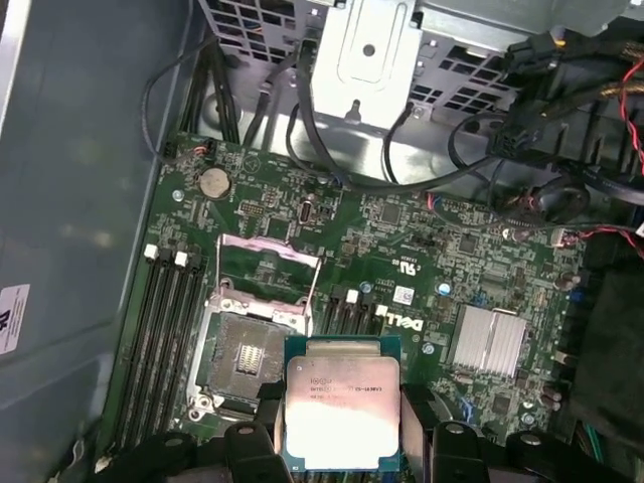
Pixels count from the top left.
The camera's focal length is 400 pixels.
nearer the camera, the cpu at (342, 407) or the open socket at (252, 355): the cpu
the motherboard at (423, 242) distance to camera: 27.7 cm
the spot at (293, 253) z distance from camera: 27.9 cm
